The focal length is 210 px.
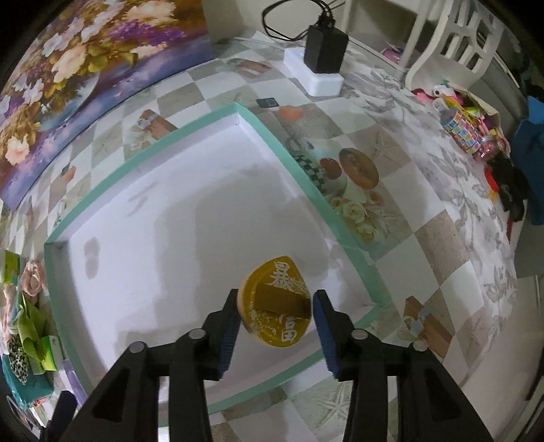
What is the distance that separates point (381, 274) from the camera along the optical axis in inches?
6.67

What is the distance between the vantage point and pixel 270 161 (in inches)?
7.47

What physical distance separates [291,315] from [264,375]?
3.17 inches

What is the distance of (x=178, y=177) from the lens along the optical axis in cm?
18.4

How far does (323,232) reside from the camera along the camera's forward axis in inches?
6.79

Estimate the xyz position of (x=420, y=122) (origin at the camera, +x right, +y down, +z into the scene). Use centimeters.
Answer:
(22.7, -18.3, 23.1)

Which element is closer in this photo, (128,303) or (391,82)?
(128,303)

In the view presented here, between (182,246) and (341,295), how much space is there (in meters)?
0.139

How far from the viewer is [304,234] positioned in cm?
17.2

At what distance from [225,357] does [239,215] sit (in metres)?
0.123

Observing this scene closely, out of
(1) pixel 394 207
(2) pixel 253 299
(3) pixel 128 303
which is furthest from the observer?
(1) pixel 394 207

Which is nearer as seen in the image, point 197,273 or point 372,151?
point 197,273

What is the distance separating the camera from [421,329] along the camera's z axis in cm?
15.6

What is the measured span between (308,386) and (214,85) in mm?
368

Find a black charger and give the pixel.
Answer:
(323,44)

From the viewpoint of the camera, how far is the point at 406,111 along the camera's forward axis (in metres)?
0.235

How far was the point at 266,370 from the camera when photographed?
0.144 metres

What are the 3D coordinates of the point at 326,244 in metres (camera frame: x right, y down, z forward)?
(0.043, 0.004, 0.171)
